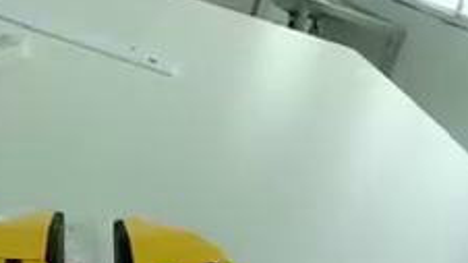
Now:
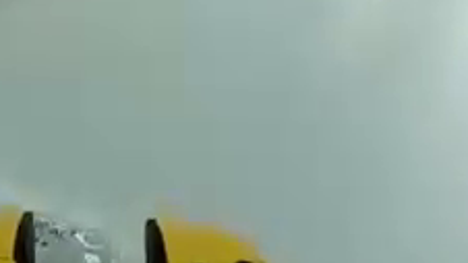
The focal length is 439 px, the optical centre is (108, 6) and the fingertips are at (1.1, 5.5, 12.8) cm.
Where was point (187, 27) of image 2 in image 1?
[124, 116]
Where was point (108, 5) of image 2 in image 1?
[63, 95]
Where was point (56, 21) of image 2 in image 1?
[26, 102]
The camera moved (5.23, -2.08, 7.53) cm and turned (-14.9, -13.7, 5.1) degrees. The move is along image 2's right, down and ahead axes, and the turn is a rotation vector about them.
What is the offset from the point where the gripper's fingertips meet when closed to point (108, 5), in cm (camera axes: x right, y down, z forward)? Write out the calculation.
Match in image 1: (63, 95)
Lens distortion: small
Corrected for the turn = (63, 95) rotated by (14.9, 13.7, -5.1) degrees = (172, -22)
Shift in x = 172 - 108 = 64 px
Pixels from centre = 172 - 108 = 64 px
Depth = (focal length * move right - pixels from centre * move ahead) / shift = (439 * 5.23 - 64 * 7.53) / 64 = (2295.97 - 481.92) / 64 = 1814.05 / 64 = 28.3 cm
Right of the camera = (x - centre x) * depth / focal length = (108 - 108) * 28.3 / 439 = 0.0 cm
Down from the camera = (y - centre y) * depth / focal length = (5 - 6) * 28.3 / 439 = -0.1 cm
From the fingertips = (right, down, depth) - fingertips = (0.0, -0.1, 28.3) - (1.1, 5.5, 12.8) = (-1.1, -5.6, 15.5) cm
Between the fingers? no
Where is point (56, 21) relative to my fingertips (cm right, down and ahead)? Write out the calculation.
Match in image 1: (26, 102)
Lens distortion: small
Corrected for the turn = (26, 102) rotated by (14.9, 13.7, -5.1) degrees = (137, -13)
Shift in x = 137 - 56 = 81 px
Pixels from centre = 137 - 108 = 29 px
Depth = (focal length * move right - pixels from centre * move ahead) / shift = (439 * 5.23 - 29 * 7.53) / 81 = (2295.97 - 218.37) / 81 = 2077.6 / 81 = 25.6 cm
Right of the camera = (x - centre x) * depth / focal length = (56 - 108) * 25.6 / 439 = -3.0 cm
Down from the camera = (y - centre y) * depth / focal length = (21 - 6) * 25.6 / 439 = 0.9 cm
From the fingertips = (right, down, depth) - fingertips = (-3.0, 0.9, 25.6) - (1.1, 5.5, 12.8) = (-4.1, -4.6, 12.8) cm
Between the fingers? no
